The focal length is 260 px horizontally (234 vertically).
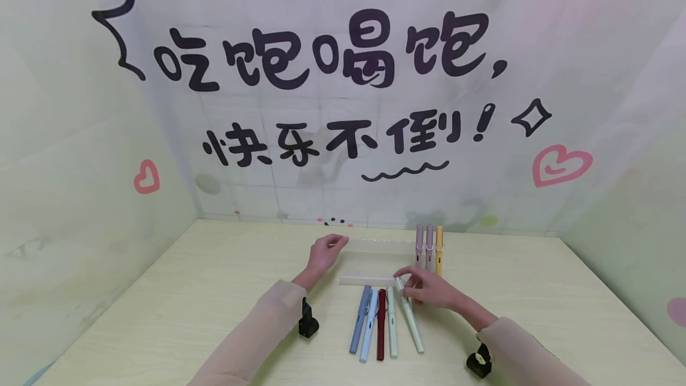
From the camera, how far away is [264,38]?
446 mm

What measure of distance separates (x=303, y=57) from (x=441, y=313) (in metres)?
0.575

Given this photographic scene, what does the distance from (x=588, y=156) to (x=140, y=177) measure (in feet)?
3.096

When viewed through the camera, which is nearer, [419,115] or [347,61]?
[347,61]

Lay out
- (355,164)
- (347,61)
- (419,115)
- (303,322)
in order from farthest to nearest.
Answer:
(355,164)
(419,115)
(347,61)
(303,322)

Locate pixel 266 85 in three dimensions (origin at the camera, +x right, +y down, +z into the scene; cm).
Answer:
(-16.7, -22.5, 49.6)

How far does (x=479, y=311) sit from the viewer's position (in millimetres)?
392

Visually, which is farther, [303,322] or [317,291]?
[317,291]

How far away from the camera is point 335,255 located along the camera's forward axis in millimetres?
513

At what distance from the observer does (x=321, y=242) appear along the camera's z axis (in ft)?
1.743

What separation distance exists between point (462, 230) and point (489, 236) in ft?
0.245

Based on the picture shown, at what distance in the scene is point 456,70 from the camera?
1.548ft

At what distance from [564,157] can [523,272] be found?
29.8 cm

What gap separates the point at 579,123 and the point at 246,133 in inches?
26.93

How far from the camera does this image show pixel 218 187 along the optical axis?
656 millimetres

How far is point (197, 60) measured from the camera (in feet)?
1.553

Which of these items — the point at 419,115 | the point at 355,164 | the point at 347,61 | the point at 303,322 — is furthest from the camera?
the point at 355,164

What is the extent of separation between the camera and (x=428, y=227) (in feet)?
1.802

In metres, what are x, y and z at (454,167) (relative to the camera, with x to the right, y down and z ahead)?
(0.237, -0.062, 0.597)

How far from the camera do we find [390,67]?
1.541 feet

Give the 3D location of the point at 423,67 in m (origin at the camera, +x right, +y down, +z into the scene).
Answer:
(0.128, -0.248, 0.465)

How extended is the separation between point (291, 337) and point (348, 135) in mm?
438

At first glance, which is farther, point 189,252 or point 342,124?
point 189,252
